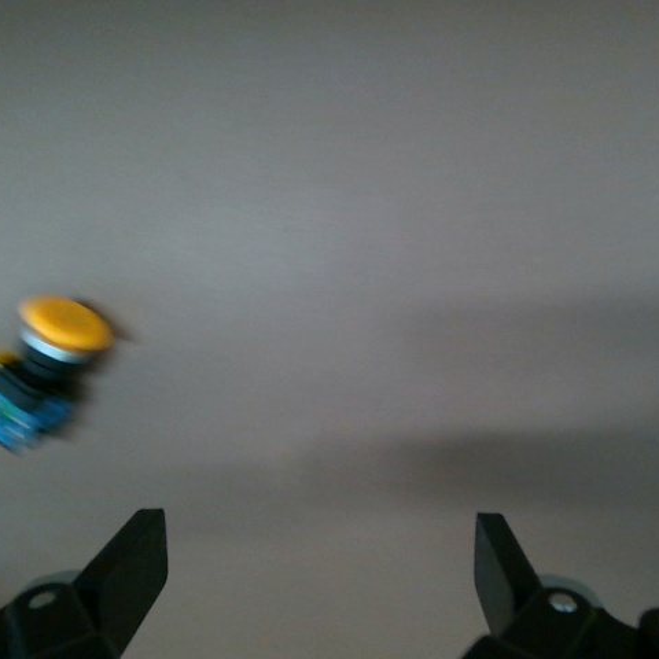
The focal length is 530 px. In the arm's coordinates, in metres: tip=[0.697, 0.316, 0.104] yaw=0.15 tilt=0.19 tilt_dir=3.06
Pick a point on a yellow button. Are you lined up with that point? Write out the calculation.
Yellow button: pixel (65, 323)
Spot straight below the gripper: (377, 433)
Offset right in the image: about -0.151 m
Offset up in the image: about 0.059 m
Image right, in the arm's axes = (cos(yaw), sin(yaw)) = (cos(0.15), sin(0.15)) = (0.989, 0.149)
Image up, in the arm's axes = (-sin(yaw), cos(yaw)) = (-0.149, 0.989)
Move = offset right * image right + offset up * image up = -0.151 * (0.989, 0.149) + 0.059 * (-0.149, 0.989) = (-0.158, 0.036) m
New position = tip + move = (0.697, 0.316) + (-0.158, 0.036) = (0.539, 0.352) m
Length of the move = sqrt((-0.158)^2 + 0.036^2) = 0.162 m
Lined up (within 0.02 m)? 0.162 >= 0.02, so no
